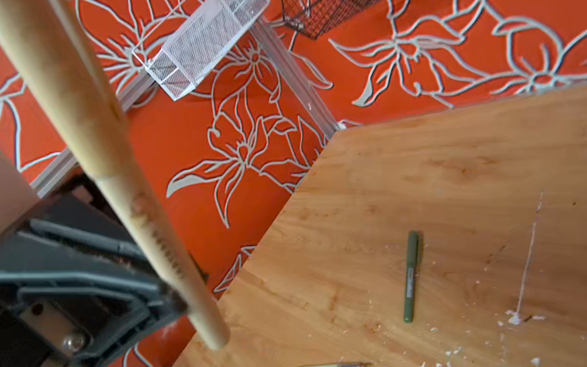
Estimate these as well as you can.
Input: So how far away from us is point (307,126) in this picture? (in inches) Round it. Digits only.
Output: 38
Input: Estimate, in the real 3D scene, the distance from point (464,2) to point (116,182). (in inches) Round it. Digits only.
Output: 25
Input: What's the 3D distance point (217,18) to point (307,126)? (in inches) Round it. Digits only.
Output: 16
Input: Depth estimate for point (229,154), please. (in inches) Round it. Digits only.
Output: 33
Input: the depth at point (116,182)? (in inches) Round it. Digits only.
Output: 3
